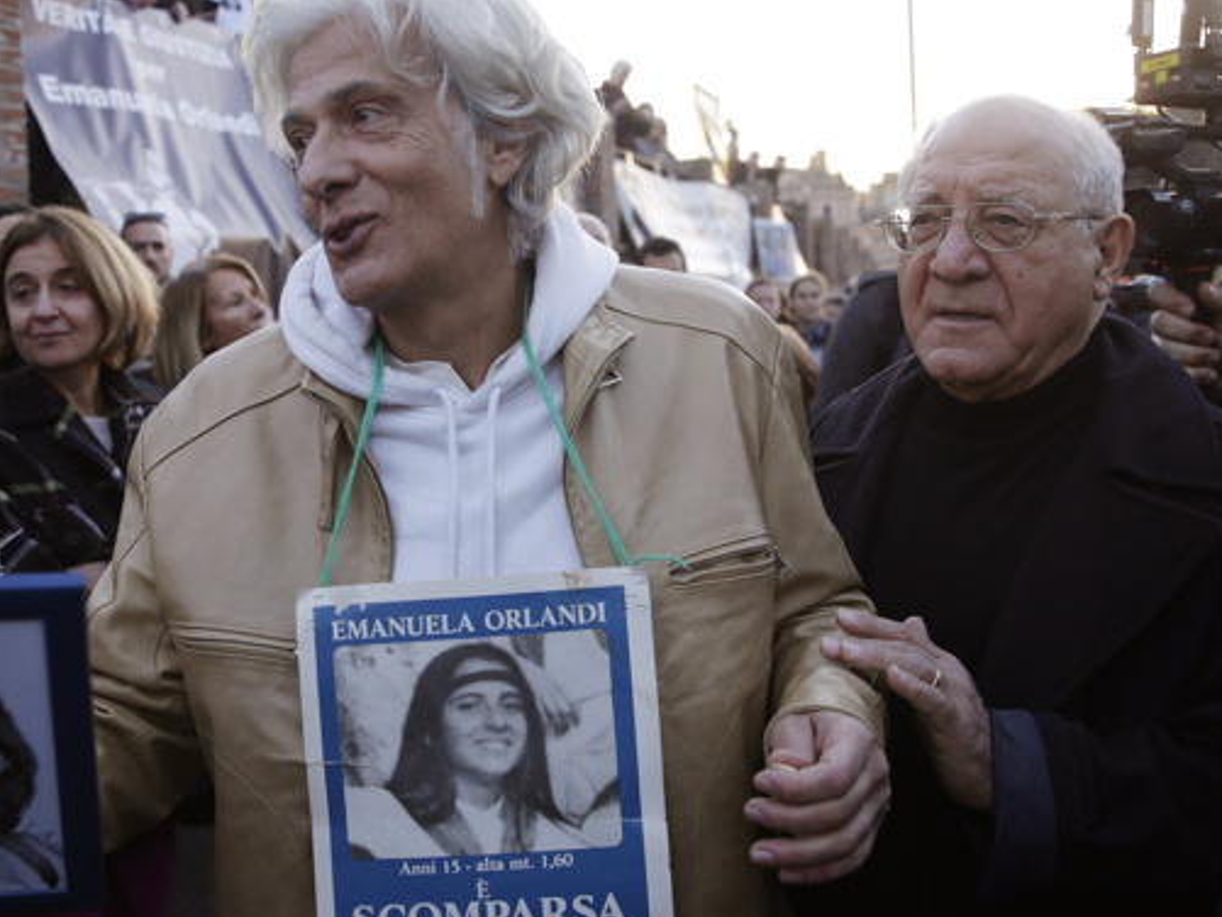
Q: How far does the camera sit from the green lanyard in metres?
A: around 1.29 m
